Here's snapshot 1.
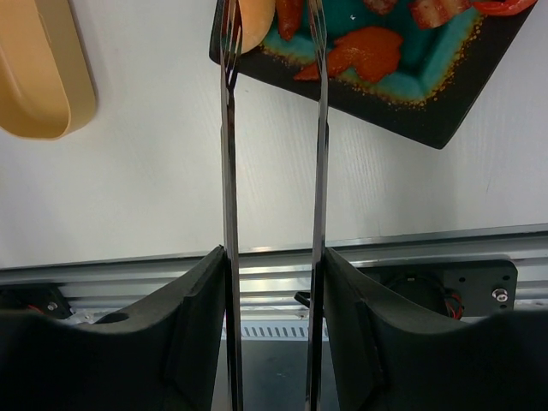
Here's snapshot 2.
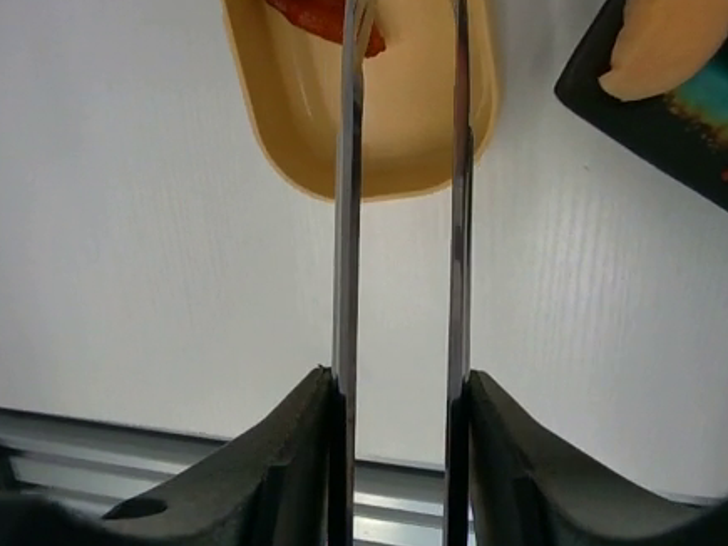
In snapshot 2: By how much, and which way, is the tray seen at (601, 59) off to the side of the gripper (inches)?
right by 3.0 inches
